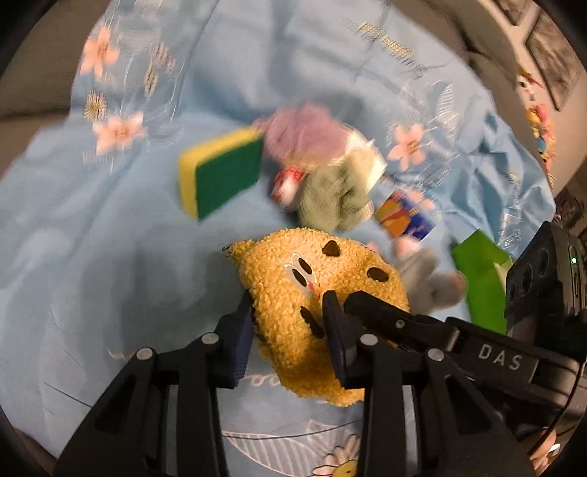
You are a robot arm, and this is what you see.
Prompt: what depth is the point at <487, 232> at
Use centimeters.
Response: 52.6 centimeters.

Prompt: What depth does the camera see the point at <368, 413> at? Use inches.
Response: 1.8 inches.

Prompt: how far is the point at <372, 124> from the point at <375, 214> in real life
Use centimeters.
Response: 15.6 centimeters.

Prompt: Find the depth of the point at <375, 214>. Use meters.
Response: 0.295 meters.

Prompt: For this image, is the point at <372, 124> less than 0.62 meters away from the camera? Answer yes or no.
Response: Yes.

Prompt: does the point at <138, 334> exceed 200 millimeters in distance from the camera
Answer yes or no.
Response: No.

